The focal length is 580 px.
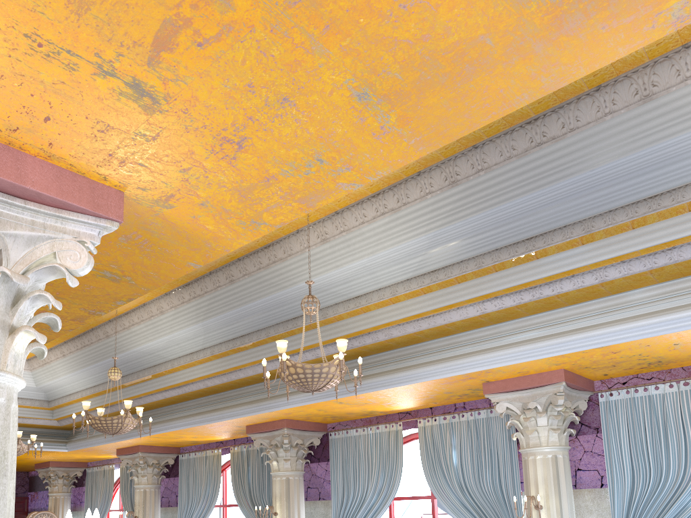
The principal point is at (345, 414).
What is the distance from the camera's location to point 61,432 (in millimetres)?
14055

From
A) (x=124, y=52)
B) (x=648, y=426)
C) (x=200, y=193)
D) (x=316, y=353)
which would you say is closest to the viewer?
(x=124, y=52)

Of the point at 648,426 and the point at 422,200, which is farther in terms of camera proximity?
the point at 648,426

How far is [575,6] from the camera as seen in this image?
5.79 feet

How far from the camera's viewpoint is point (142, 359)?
33.0 ft

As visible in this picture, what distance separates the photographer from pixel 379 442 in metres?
9.71

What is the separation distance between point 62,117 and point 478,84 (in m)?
1.55

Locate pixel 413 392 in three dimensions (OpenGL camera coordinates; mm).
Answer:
(931, 294, -7936)

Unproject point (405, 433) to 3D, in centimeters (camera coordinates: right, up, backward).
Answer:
(101, -32, -980)

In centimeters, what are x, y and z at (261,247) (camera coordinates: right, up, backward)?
(-103, 206, -712)

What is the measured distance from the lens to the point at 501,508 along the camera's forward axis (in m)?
8.12

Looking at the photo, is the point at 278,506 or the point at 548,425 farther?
the point at 278,506

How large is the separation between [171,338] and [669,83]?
283 inches

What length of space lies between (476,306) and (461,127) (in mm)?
4144

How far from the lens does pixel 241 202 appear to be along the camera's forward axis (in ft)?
9.26

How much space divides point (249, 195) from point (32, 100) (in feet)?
3.14

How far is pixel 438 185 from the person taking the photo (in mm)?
5579

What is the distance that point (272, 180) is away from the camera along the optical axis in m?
2.64

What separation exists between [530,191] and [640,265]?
4.04ft

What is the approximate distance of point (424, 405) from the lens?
8971mm

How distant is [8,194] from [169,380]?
25.3 feet

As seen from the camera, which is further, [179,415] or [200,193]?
[179,415]

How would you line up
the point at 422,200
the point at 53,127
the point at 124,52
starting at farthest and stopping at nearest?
the point at 422,200 → the point at 53,127 → the point at 124,52
